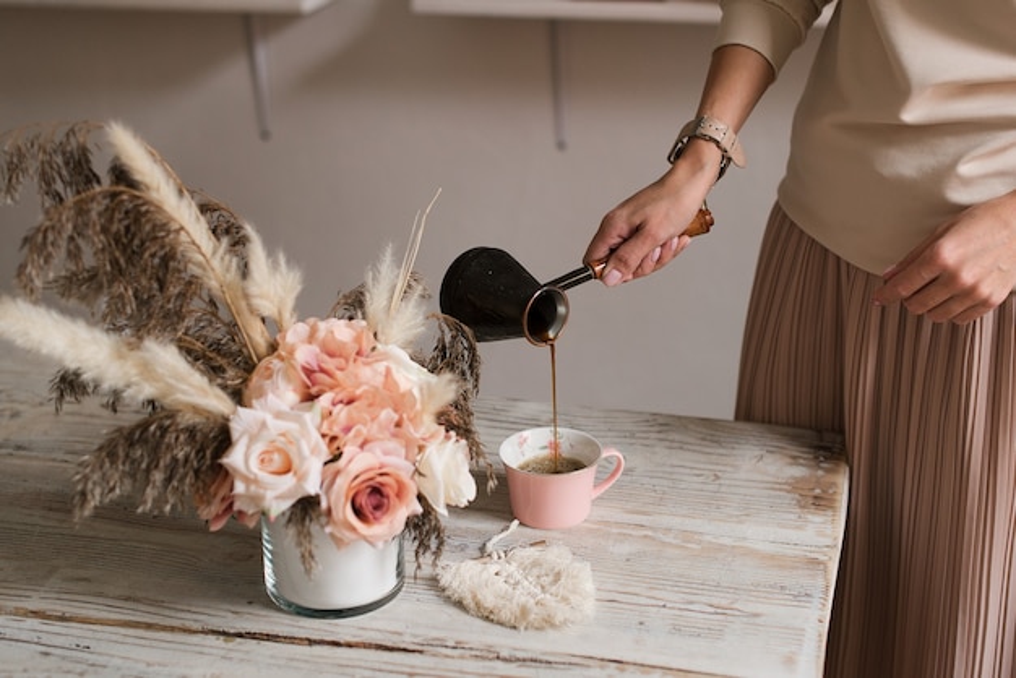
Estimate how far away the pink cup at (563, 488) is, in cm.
122.9
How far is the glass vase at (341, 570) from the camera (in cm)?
106.2
